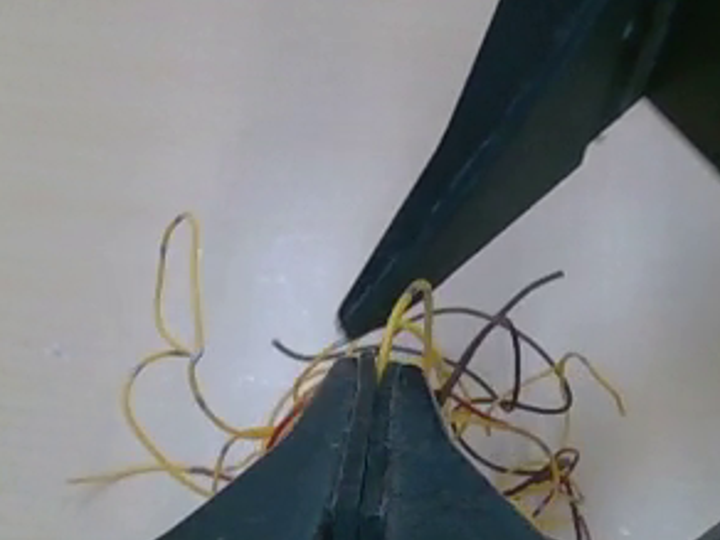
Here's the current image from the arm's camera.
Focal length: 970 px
(1) Tell me the distance from the viewpoint to the surface at x=358, y=314.
A. 7.0 inches
B. 13.9 inches
Solution: A. 7.0 inches
(2) depth from camera for the surface at x=62, y=188
A. 24.1 inches
B. 60.7 inches
C. 38.3 inches
D. 15.2 inches
Solution: D. 15.2 inches
(3) How far does the surface at x=255, y=282 lie from the point of view of this shot?
A. 14.6 inches
B. 7.6 inches
C. 3.9 inches
Solution: A. 14.6 inches
(4) Work out how far the surface at x=122, y=205 is from the camera's viewpoint.
A. 4.8 inches
B. 8.5 inches
C. 15.1 inches
D. 2.7 inches
Solution: C. 15.1 inches
(5) Range to the surface at x=124, y=122?
A. 7.9 inches
B. 15.7 inches
Solution: B. 15.7 inches
(6) Depth-wise, the surface at x=368, y=321 or the surface at x=228, y=405: which comes first?
A. the surface at x=228, y=405
B. the surface at x=368, y=321
Solution: B. the surface at x=368, y=321
(7) How distant is the surface at x=358, y=314 from the surface at x=228, y=405?
A. 11.3 inches
B. 7.3 inches
Solution: B. 7.3 inches
